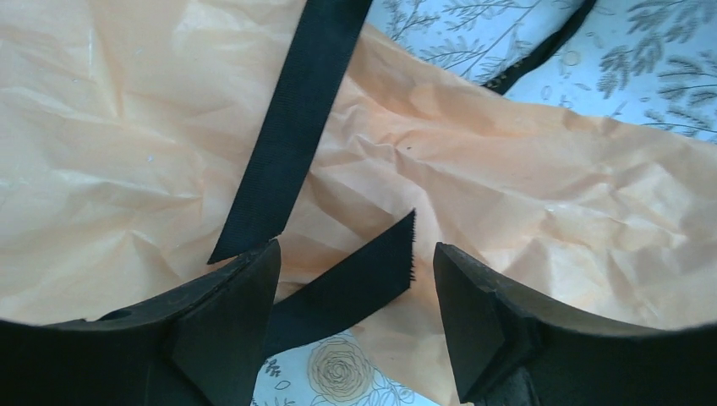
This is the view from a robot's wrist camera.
gripper has to go right for the paper at 571,196?
[a] Yes
[b] No
Answer: [a]
How far must the jaws travel forward to reach the level of the paper at 571,196?
Answer: 14mm
